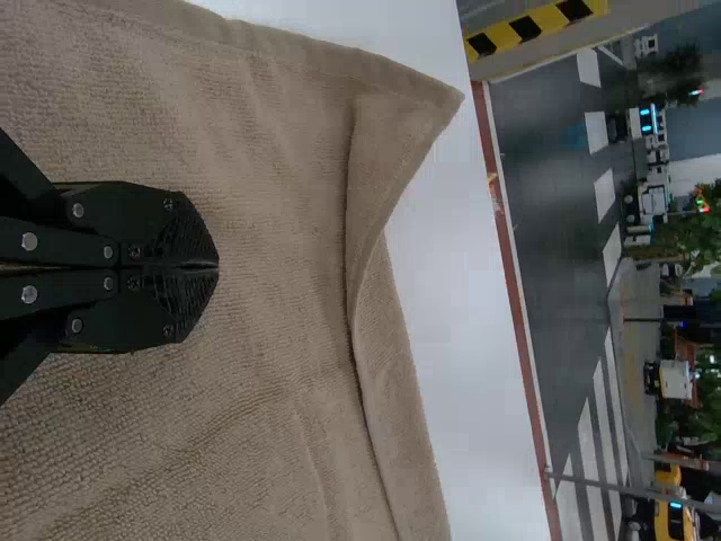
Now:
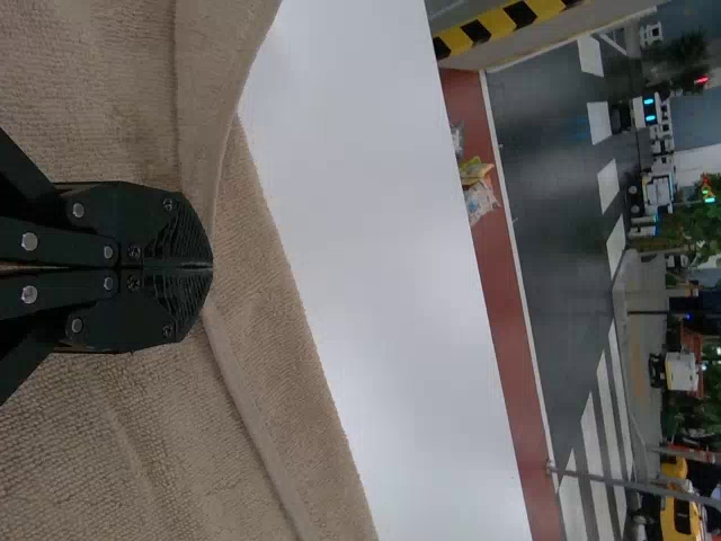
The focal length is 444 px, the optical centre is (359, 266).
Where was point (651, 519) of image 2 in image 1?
[645, 524]
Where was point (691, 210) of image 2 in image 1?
[686, 219]
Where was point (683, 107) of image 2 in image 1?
[678, 118]
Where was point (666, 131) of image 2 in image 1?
[661, 141]
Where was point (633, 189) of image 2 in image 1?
[629, 199]
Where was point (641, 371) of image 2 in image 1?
[636, 378]
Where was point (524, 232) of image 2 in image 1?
[524, 240]
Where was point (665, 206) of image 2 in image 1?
[660, 216]
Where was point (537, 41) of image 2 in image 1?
[540, 53]
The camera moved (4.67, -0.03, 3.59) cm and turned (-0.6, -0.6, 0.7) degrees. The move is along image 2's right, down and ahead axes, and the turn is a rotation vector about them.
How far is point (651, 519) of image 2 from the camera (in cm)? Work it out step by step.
Same point in image 1: (645, 524)
Lens distortion: small
Corrected for the turn = (645, 524) rotated by (0.6, 0.6, -0.7) degrees = (653, 516)
Disparity in y = 516 - 519 = -3 px, too small to triangulate
Depth: about 579.7 cm
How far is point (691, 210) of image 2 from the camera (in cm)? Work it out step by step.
Same point in image 1: (686, 219)
Lens distortion: small
Corrected for the turn = (686, 219) rotated by (0.6, 0.6, -0.7) degrees = (693, 210)
Disparity in x = 693 - 691 = 2 px, too small to triangulate
Depth: about 794.2 cm
